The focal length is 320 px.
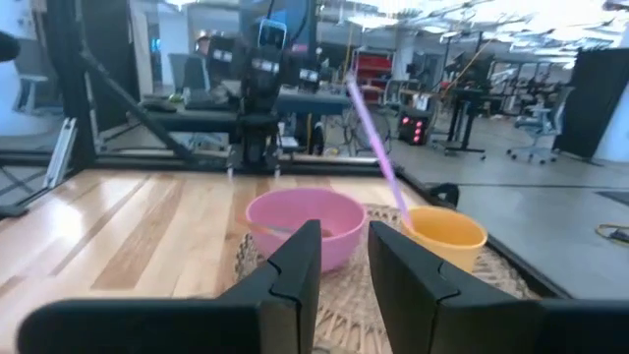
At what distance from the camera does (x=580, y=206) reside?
3148 millimetres

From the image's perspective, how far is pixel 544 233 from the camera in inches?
98.53

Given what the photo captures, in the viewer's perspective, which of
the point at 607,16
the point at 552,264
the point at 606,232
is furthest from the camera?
the point at 607,16

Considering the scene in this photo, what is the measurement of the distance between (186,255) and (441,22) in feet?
19.576

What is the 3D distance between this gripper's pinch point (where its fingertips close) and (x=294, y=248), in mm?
32

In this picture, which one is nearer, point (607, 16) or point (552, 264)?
point (552, 264)

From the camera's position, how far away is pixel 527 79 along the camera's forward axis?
530.5 cm

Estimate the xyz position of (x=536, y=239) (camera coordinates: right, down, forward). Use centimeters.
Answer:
(167.1, 47.2, 240.2)

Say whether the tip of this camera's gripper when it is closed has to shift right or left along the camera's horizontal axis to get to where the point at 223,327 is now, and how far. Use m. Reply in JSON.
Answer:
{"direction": "left", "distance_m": 0.021}

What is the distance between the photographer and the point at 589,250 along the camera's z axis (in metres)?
2.307

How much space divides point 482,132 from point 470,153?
1.127 metres

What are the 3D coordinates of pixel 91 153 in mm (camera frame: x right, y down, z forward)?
(-497, -52, 703)

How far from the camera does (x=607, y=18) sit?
4.966 m

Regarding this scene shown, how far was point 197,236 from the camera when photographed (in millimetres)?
472

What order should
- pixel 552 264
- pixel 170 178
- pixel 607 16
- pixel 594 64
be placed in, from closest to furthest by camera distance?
pixel 170 178 → pixel 552 264 → pixel 594 64 → pixel 607 16

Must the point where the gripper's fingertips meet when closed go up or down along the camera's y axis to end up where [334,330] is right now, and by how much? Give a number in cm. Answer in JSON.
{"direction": "down", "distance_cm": 13.5}

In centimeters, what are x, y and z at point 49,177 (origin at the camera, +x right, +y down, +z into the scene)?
(-51.0, 0.1, 60.5)

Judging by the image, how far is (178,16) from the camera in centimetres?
456.1

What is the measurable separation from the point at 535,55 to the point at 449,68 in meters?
1.621

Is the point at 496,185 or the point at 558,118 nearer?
the point at 496,185

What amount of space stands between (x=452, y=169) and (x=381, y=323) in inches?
159.99

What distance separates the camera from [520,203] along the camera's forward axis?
10.240 ft

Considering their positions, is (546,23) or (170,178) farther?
(546,23)

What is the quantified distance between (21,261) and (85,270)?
0.084 meters

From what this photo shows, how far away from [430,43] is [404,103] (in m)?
1.081

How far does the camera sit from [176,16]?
4543 mm

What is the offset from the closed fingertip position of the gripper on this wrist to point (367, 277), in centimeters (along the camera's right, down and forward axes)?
(5.4, 10.7, 29.1)
